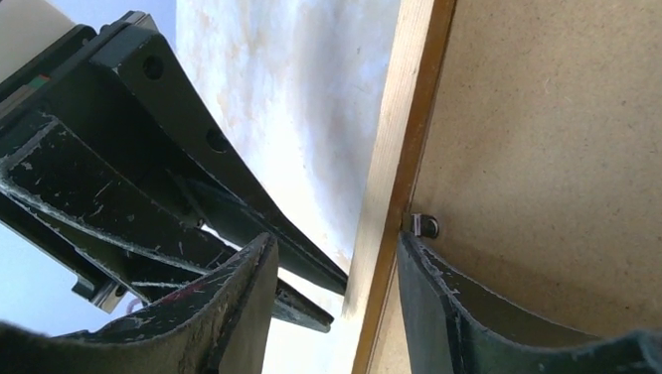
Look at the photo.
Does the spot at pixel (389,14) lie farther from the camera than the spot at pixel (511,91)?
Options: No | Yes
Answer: Yes
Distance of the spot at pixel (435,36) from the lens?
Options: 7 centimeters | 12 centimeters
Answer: 12 centimeters
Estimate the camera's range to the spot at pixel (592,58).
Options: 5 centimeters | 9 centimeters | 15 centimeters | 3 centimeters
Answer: 9 centimeters
